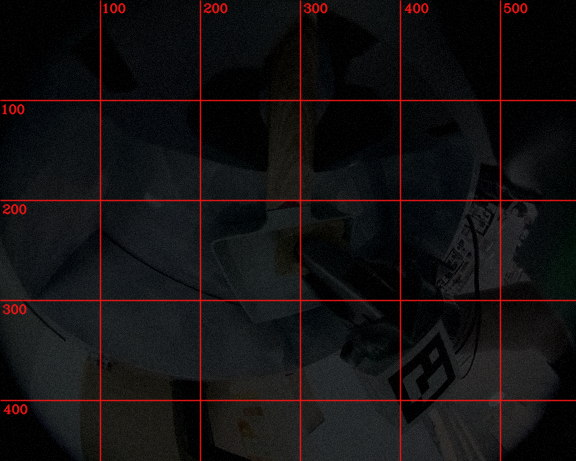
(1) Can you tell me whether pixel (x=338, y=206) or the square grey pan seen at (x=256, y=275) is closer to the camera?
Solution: pixel (x=338, y=206)
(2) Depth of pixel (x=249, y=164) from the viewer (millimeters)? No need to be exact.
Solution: 73
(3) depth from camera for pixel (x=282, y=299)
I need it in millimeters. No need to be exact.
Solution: 257
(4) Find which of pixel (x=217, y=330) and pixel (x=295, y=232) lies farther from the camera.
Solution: pixel (x=217, y=330)
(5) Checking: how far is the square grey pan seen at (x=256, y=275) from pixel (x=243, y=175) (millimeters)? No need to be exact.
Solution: 150
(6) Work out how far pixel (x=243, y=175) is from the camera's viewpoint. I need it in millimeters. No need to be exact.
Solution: 128
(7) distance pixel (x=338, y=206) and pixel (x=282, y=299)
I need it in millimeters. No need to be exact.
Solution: 203
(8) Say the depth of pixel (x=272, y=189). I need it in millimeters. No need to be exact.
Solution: 107
